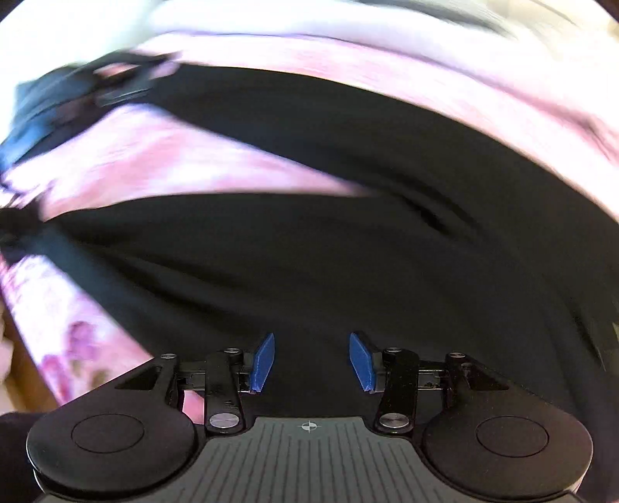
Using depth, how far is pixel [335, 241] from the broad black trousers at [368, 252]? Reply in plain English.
Best guess: 3.2 cm.
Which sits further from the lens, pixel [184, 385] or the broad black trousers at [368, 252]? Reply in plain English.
The broad black trousers at [368, 252] is further.
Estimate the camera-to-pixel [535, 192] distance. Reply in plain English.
Looks like 27.2 cm.
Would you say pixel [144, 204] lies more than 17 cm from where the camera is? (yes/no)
Yes.
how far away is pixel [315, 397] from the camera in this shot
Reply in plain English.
Pixel [315, 397] sits about 20.2 cm away.
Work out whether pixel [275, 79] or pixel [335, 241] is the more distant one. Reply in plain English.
The more distant is pixel [275, 79].
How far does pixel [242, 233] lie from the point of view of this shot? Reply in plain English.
28.1 cm, roughly.
